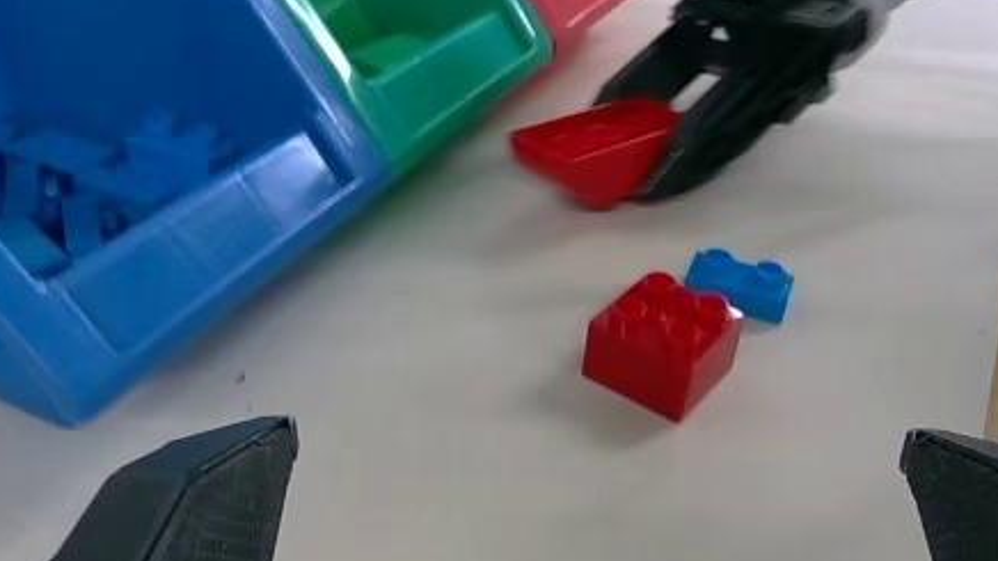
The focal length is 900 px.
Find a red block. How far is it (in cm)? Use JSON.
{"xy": [662, 346], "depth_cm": 23.0}
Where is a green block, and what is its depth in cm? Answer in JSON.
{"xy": [371, 3], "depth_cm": 37.7}
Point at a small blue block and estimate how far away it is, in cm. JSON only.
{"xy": [758, 289], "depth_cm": 26.7}
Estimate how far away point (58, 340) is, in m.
0.193
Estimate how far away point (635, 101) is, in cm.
32.8
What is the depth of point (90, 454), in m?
0.219
